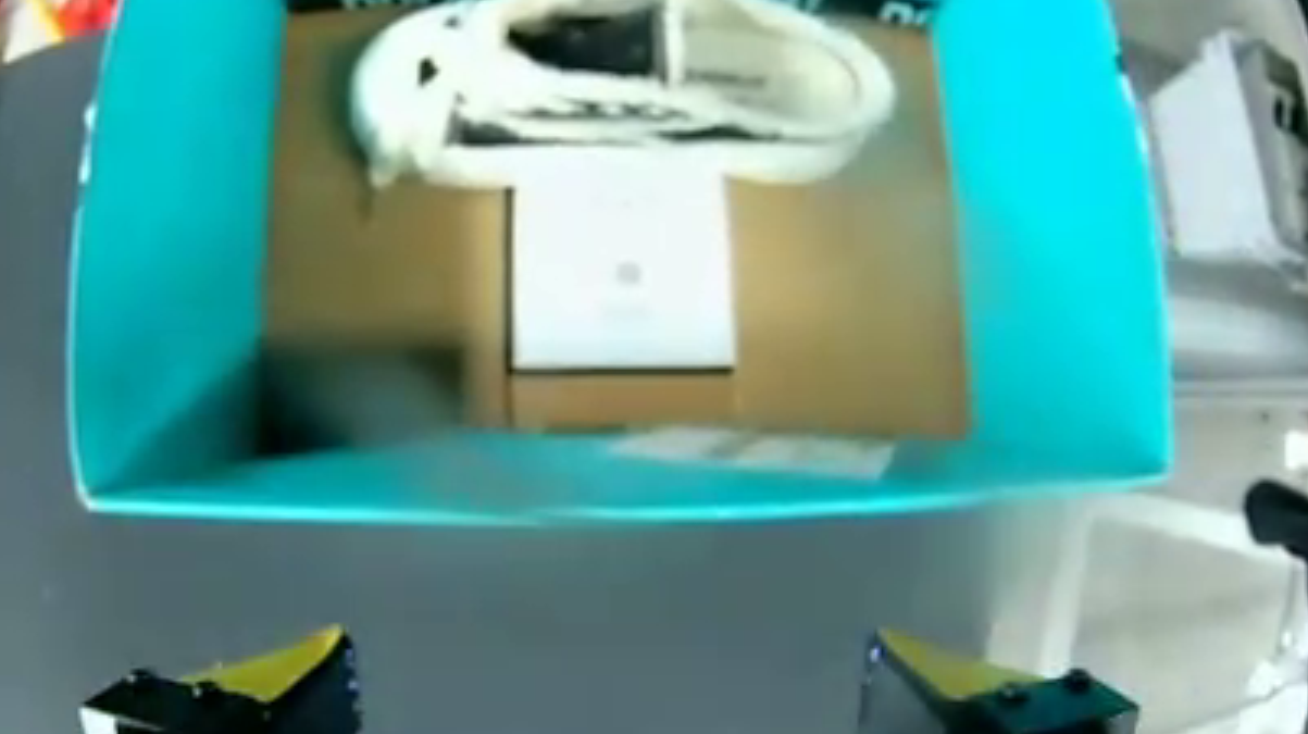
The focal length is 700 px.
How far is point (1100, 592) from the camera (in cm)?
37.4
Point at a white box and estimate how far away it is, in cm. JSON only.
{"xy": [624, 285], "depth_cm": 34.7}
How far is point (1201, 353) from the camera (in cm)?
36.8
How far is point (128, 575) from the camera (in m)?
0.347
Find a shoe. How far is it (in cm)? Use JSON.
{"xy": [637, 57], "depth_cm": 27.8}
